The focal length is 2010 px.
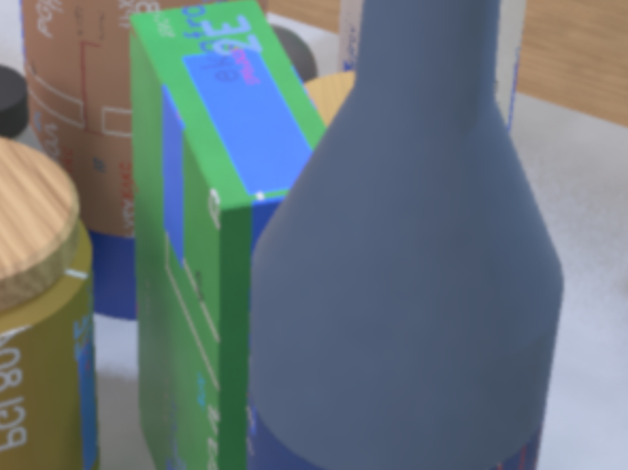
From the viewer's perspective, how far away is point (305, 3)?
2390mm

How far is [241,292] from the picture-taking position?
1.810 ft

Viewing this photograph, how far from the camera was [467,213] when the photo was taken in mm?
450

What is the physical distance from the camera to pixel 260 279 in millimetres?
478

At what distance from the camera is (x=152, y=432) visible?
0.687 meters

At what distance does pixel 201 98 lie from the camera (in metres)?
0.572
